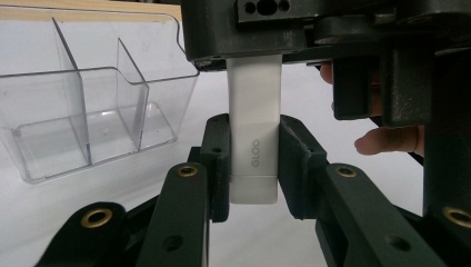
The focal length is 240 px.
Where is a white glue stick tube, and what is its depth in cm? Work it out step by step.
Location: (253, 72)
Edge pixels: (231, 129), (278, 129)
Apparent size = 278 - 231 = 47 px
True size ~ 1.8 cm
Distance = focal length * true size / apparent size = 240 * 1.8 / 47 = 9.2 cm
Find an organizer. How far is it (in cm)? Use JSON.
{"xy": [99, 76], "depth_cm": 13.9}
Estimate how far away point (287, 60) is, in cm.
11.8
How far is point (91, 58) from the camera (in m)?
0.188
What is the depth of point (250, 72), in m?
0.088
